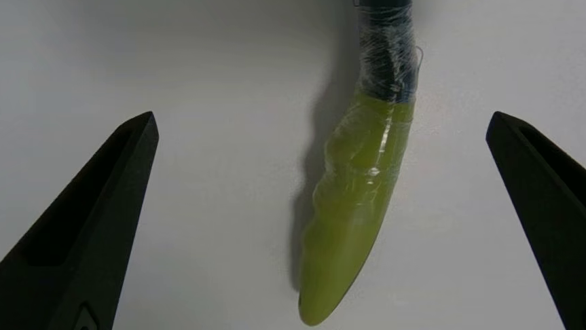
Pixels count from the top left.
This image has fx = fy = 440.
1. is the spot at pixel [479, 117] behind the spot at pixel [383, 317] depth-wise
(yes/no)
No
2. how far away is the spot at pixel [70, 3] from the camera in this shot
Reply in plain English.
About 160 millimetres.
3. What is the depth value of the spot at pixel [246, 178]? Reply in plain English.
About 190 millimetres from the camera.
